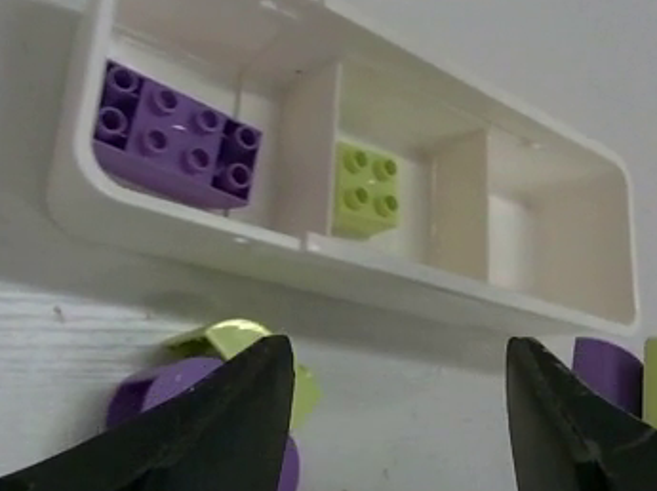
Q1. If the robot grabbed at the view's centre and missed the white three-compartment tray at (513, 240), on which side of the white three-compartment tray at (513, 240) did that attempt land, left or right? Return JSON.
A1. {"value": "left"}

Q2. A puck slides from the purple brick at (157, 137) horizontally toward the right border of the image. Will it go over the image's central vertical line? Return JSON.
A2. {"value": "yes"}

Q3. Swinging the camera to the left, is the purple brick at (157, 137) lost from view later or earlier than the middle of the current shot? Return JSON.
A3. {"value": "later"}

